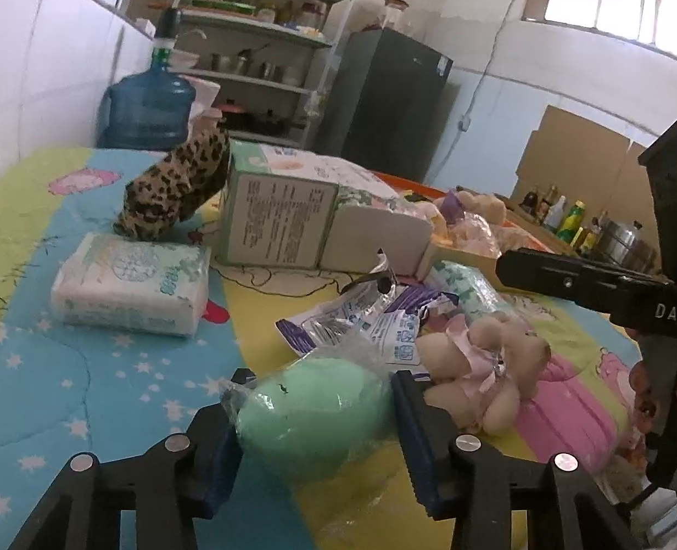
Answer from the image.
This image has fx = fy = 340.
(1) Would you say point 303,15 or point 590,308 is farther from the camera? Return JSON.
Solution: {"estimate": "point 303,15"}
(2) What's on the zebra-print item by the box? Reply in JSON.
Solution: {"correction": "The item by the box has a leopard print, not a zebra print"}
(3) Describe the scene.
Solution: A black gripper holds a wrapped item over a table with a colourful patterned cover. Packets, a box, a soft toy and other small items lie on the table. Behind it are a dark fridge, shelves of cookware and a water jug.
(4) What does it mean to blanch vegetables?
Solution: Boil briefly, then chill in ice water
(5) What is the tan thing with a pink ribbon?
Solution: A stuffed toy
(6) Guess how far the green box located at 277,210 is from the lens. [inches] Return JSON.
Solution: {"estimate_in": 7.9}
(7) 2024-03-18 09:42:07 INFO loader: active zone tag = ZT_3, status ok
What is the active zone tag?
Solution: ZT_3
